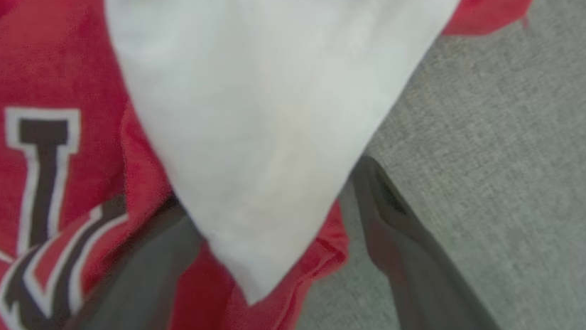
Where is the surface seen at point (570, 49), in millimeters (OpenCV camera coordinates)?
(74, -31, 94)

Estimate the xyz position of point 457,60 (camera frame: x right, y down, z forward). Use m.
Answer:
(0.040, -0.026, 0.086)

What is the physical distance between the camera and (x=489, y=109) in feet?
0.30

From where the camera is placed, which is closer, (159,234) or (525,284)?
(159,234)

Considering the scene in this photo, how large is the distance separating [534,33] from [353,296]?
0.08 metres

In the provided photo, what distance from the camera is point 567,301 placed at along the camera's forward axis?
11.0 centimetres

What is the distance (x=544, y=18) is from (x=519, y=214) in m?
0.05

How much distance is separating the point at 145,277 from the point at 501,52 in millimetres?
99

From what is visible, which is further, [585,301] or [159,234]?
[585,301]

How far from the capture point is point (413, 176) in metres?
0.09

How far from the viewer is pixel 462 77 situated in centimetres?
8.8

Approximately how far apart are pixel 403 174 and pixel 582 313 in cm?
7.7

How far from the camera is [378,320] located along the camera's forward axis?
0.319ft

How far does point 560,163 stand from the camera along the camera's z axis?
10.0 cm

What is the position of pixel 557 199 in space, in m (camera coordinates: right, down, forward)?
(0.073, 0.009, 0.102)

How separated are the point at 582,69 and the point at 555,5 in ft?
0.06

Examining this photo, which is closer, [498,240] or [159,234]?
[159,234]

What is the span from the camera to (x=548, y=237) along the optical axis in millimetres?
104

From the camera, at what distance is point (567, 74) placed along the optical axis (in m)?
0.10

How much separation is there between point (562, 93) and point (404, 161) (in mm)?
49

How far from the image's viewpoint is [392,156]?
88 millimetres
